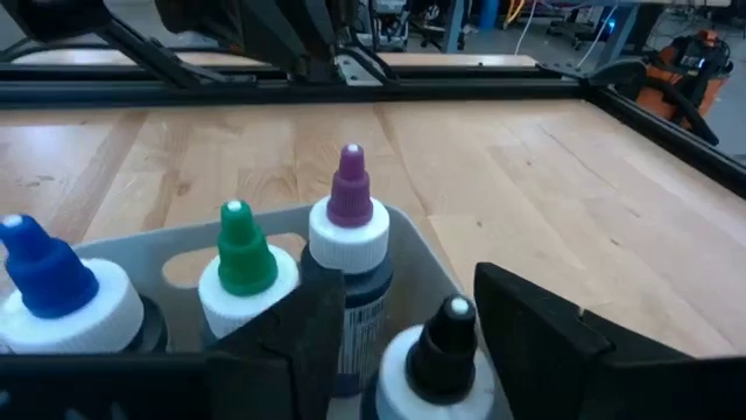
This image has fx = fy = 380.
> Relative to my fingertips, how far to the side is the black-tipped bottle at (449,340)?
Right 0.2 inches
